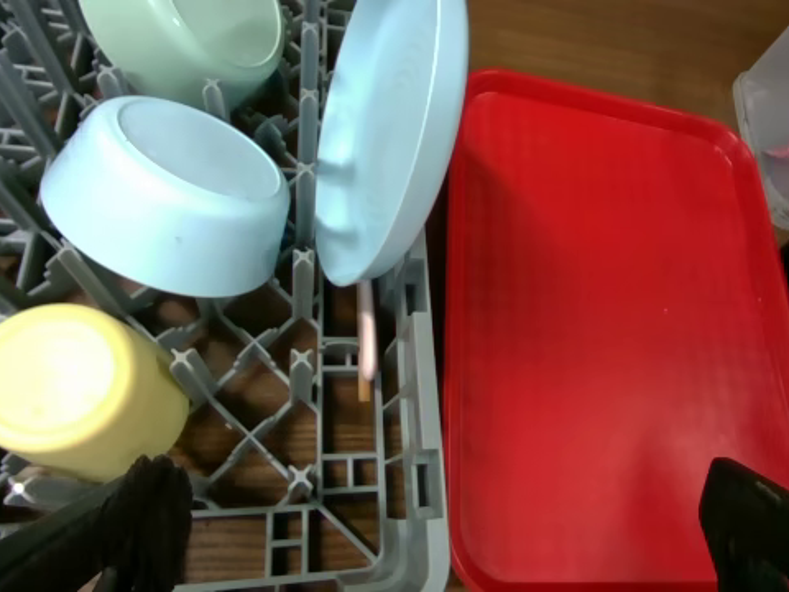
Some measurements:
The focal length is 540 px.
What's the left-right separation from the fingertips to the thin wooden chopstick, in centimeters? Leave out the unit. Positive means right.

-4.8

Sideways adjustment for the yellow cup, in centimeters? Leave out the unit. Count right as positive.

-14.1

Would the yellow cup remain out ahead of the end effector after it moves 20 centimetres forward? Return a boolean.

False

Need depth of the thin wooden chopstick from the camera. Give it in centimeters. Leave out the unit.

31.2

